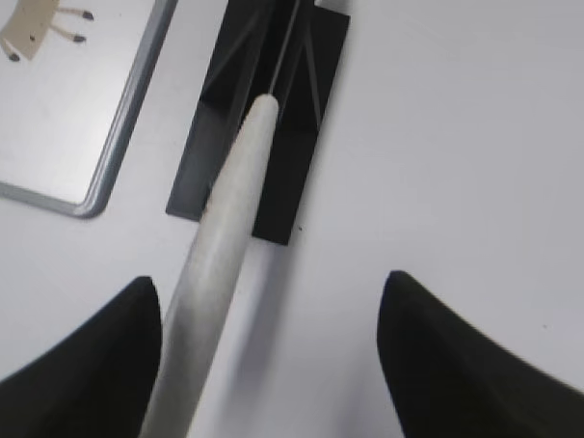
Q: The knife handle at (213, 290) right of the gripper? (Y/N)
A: N
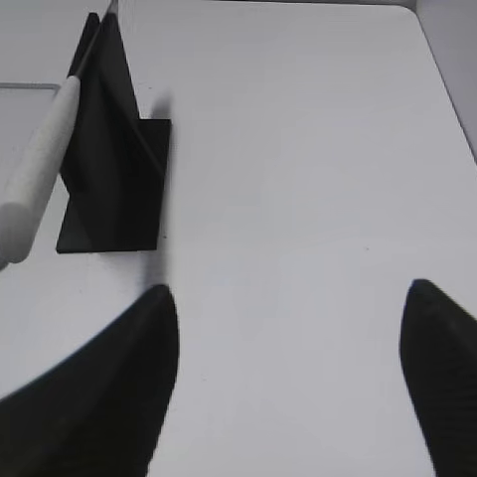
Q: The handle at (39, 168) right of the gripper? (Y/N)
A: N
